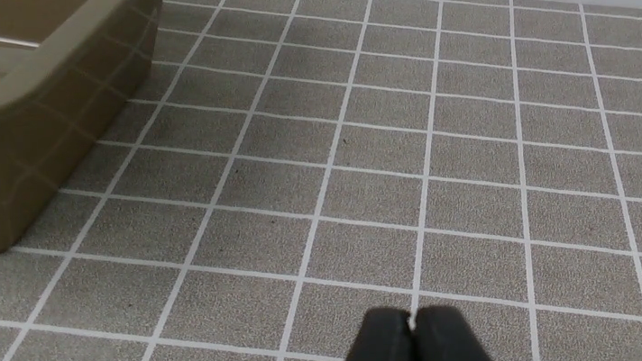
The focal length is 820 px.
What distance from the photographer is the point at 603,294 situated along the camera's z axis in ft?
1.114

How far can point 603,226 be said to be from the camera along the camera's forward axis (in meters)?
0.376

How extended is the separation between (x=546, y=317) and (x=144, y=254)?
171 millimetres

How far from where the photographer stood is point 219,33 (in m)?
0.520

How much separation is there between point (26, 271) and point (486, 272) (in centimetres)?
19.1

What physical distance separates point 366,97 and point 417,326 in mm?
361

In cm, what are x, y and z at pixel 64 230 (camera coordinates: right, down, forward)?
(-11.1, 2.2, 36.9)

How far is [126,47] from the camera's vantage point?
40.9 cm

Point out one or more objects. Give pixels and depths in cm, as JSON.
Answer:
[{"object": "box", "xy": [62, 61], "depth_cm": 30.5}]

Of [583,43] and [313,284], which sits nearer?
[313,284]

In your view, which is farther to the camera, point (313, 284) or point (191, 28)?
point (191, 28)

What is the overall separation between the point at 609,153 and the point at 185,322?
0.775 ft

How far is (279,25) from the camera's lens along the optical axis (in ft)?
1.741

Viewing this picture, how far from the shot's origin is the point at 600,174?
0.407m

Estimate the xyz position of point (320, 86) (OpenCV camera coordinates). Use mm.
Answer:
(0, -54, 471)

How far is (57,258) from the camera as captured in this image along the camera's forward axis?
355mm

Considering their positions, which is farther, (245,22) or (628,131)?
(245,22)

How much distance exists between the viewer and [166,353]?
0.314 meters
